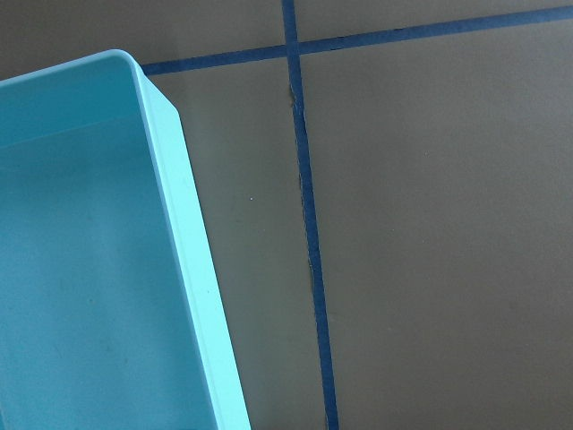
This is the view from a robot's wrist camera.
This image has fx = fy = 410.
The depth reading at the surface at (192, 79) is 36cm.
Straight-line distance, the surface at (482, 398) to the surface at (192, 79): 37cm.
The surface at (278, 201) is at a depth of 36cm.
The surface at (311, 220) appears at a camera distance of 36cm.
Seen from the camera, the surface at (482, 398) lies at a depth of 35cm.
